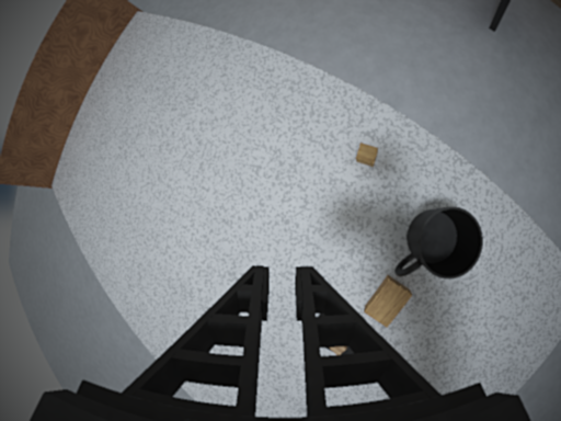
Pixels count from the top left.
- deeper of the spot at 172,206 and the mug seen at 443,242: spot at 172,206
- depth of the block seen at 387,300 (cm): 35.5
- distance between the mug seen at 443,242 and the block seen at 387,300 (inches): 5.0
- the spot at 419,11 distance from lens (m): 0.980
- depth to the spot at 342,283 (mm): 411
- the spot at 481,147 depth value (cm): 90.3
